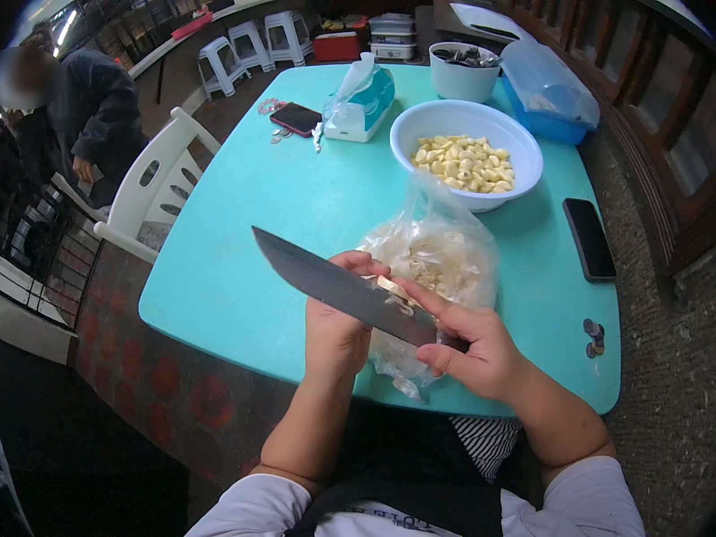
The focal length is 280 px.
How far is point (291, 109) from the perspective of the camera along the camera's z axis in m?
0.620

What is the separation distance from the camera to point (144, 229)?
857 mm

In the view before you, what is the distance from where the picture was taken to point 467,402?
0.301 m

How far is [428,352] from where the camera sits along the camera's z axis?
0.645 feet

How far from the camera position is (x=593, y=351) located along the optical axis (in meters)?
0.287

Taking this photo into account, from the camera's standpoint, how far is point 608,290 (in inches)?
12.58

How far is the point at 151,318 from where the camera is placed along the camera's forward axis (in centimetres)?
40.7

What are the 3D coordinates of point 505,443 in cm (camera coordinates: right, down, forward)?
(24.7, 29.3, 34.3)

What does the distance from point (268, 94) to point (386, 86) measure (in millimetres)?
385

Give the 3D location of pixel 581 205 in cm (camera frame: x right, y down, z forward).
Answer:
(43.5, -12.7, 39.4)

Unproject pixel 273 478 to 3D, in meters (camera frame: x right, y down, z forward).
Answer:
(-0.096, 0.232, 0.228)

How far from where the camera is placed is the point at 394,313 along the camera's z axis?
20.3 centimetres

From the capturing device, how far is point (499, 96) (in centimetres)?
55.6

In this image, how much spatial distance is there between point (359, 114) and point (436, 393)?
19.53 inches

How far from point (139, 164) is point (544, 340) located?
0.934 metres
